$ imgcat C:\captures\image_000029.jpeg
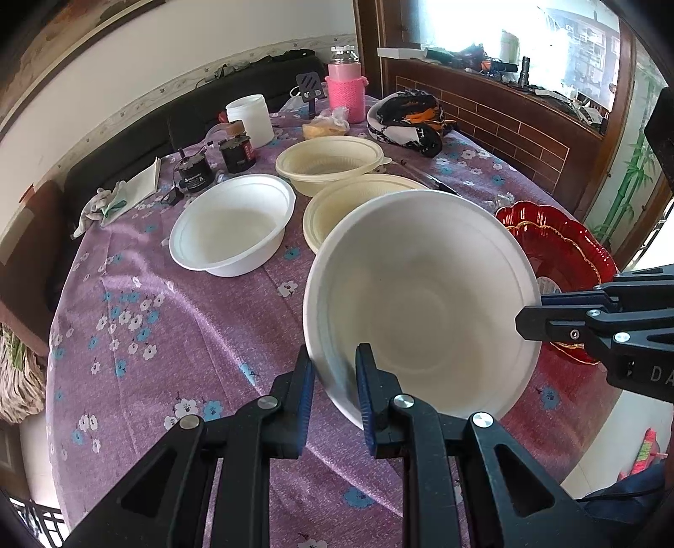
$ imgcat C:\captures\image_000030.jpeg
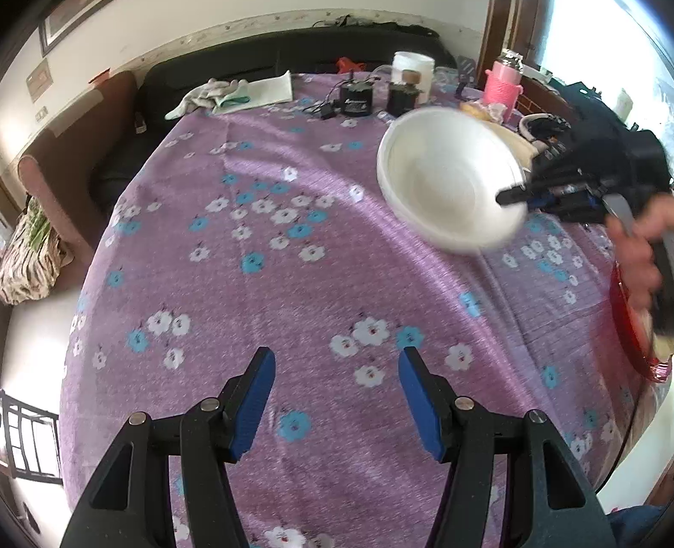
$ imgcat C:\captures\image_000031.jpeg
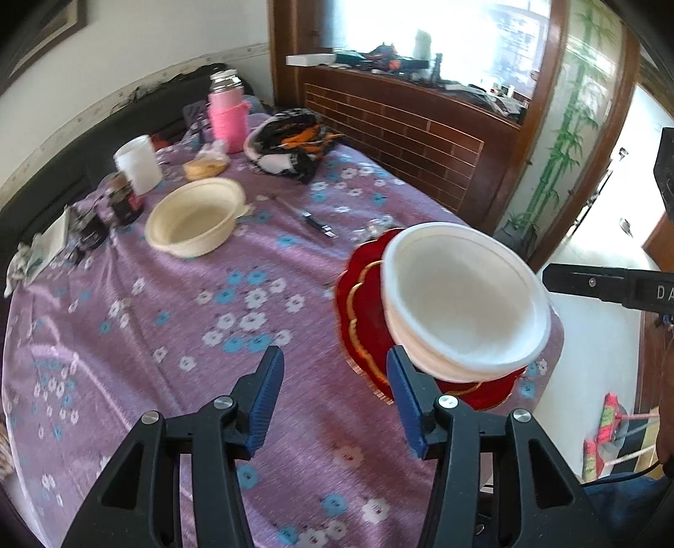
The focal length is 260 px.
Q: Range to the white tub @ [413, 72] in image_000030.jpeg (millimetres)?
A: 349 millimetres
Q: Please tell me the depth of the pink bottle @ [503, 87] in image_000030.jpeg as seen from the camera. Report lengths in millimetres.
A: 377 millimetres
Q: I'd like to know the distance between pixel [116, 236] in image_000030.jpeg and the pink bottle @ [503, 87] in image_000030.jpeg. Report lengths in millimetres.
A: 748 millimetres
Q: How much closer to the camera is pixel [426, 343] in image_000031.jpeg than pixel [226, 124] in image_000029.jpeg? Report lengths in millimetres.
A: 233 millimetres
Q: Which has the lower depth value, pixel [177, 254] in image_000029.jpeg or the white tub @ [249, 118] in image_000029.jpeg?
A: Pixel [177, 254] in image_000029.jpeg
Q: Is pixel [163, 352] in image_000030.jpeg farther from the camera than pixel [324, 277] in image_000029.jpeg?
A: Yes
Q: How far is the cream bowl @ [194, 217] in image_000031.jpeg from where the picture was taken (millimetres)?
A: 352 millimetres
